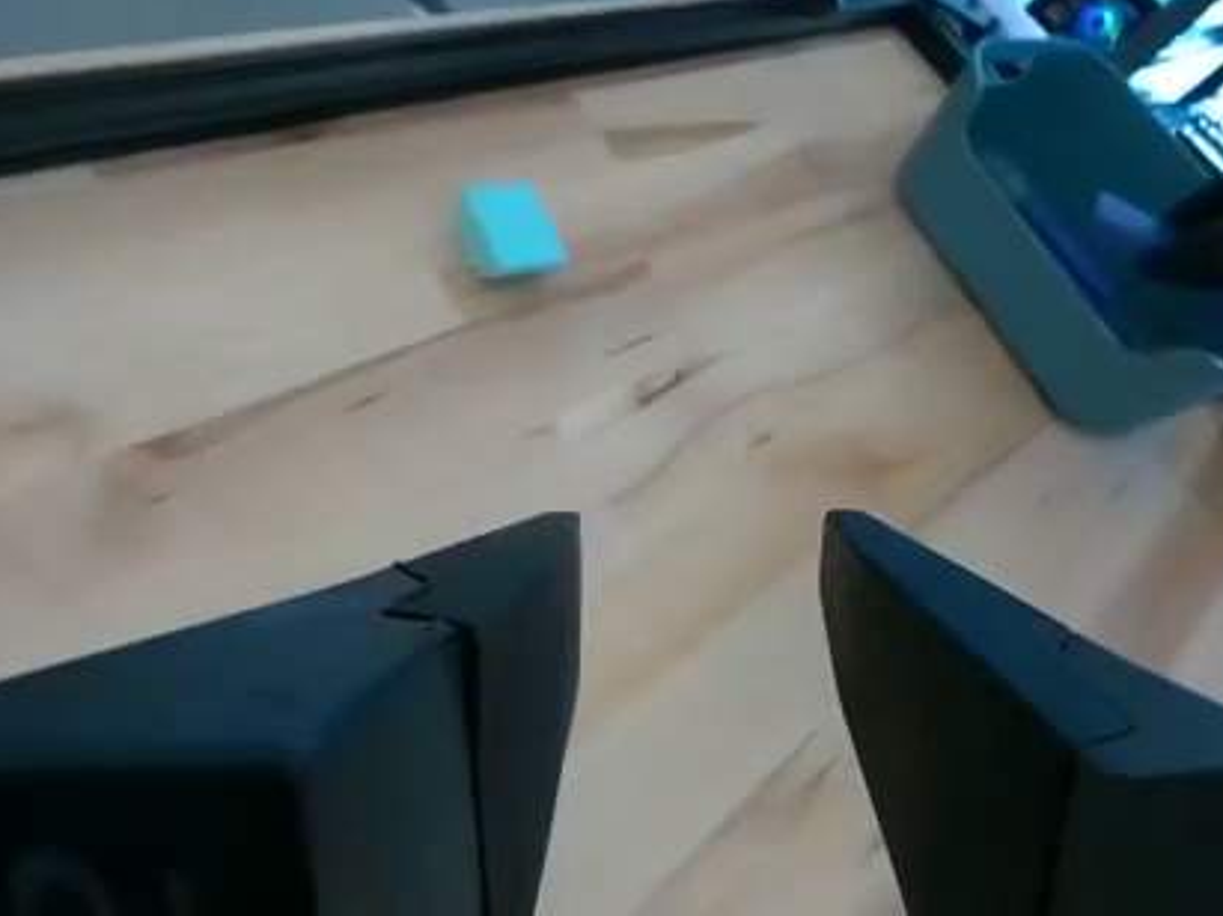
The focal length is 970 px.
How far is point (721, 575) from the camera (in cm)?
32.2
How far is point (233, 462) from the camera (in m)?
0.265
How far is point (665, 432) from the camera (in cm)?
34.3
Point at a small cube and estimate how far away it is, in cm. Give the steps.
Position in the image: (507, 242)
Endpoints: (458, 235), (556, 225)
Size in pixels = √((556 - 458)² + (235 - 225)²) = 99 px
Physical size ≈ 3.5 cm
Depth = focal length · physical size / size in pixels = 970 · 3.5 / 99 = 34.3 cm
